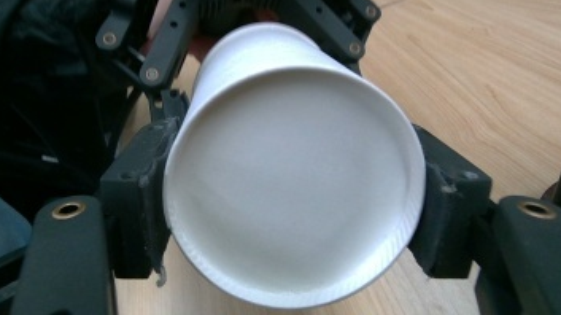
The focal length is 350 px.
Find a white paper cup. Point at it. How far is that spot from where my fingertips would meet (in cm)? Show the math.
Where the fingertips would meet: at (277, 143), depth ≈ 11.2 cm
White paper cup: at (294, 193), depth ≈ 7.5 cm
Ahead = object depth − fingertip depth = 7.5 − 11.2 = -3.7 cm
Right of the fingertips ≈ 0.1 cm
Down from the fingertips ≈ 0.9 cm
Distance = √(ahead² + right² + down²) = √((-3.7)² + 0.1² + 0.9²) = 3.8 cm
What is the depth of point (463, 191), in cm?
6.9
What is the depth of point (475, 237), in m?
0.069
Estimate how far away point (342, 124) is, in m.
0.073
